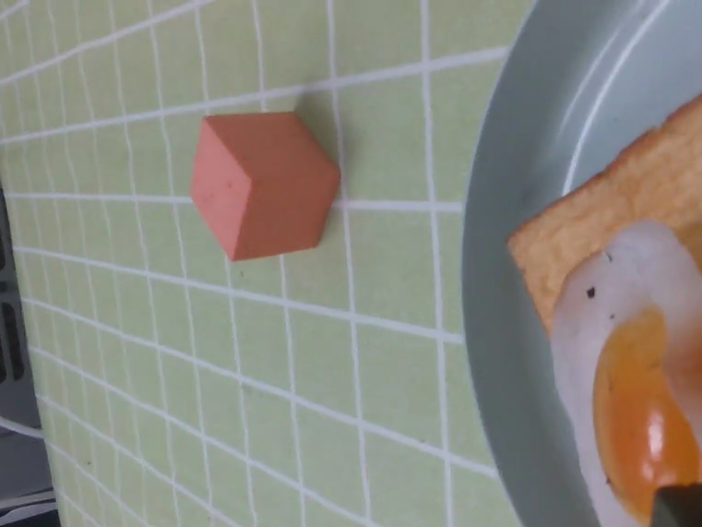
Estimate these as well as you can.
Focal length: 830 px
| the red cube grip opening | 0.05 m |
